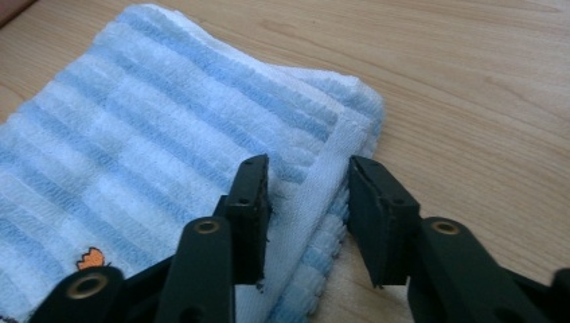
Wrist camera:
1. Estimate how far from the lens the towel located at 135,121 is.
a: 5.4 centimeters b: 2.6 centimeters c: 11.4 centimeters d: 1.2 centimeters
c
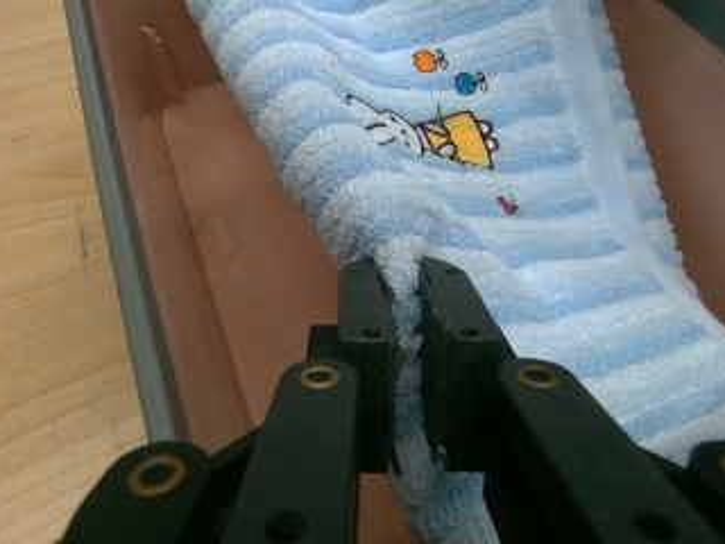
2. Estimate how far from the lens the towel located at 499,171 is.
a: 8.8 centimeters b: 17.1 centimeters c: 4.5 centimeters d: 2.3 centimeters
b
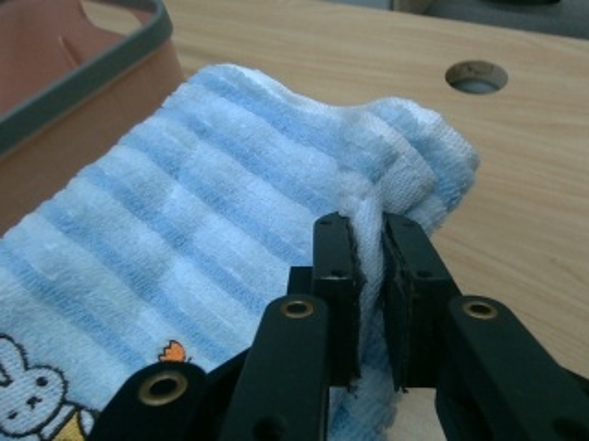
3. Estimate how far from the lens the white bunny located at 21,395 is.
a: 4.8 centimeters b: 9.8 centimeters c: 40.3 centimeters d: 19.9 centimeters
b
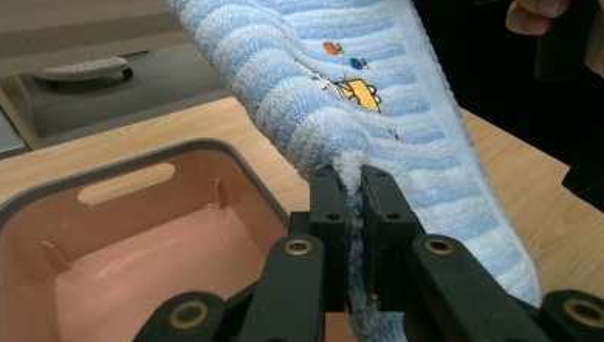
4. Estimate how far from the lens the open bin located at 124,245 is.
a: 34.2 centimeters b: 19.0 centimeters c: 10.5 centimeters d: 5.9 centimeters
a
